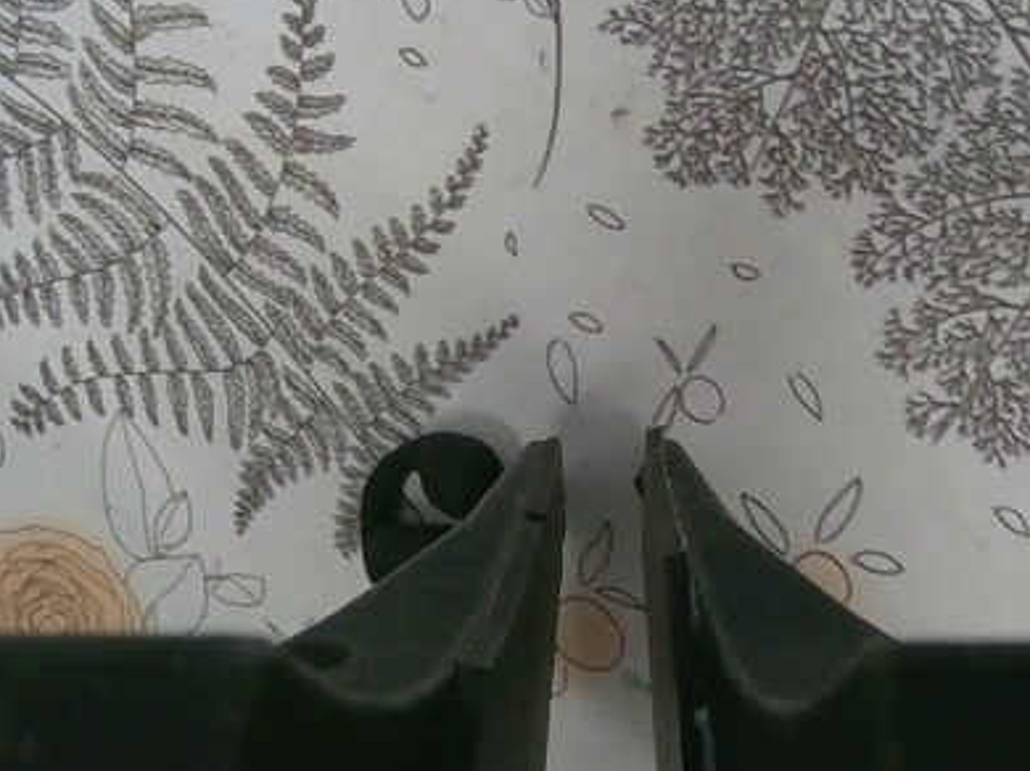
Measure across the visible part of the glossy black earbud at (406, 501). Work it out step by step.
Physical size ≈ 2.5 cm
Edges: (359, 540), (480, 442)
Size in pixels = √((480 - 359)² + (540 - 442)²) = 156 px
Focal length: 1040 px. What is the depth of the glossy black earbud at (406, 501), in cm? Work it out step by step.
Distance = focal length · physical size / size in pixels = 1040 · 2.5 / 156 = 16.7 cm
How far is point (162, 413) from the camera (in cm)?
17.1
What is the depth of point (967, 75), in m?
0.14
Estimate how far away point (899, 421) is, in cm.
14.4
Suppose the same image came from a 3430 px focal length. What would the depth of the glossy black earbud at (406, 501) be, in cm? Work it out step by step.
Distance = focal length · physical size / size in pixels = 3430 · 2.5 / 156 = 55.0 cm
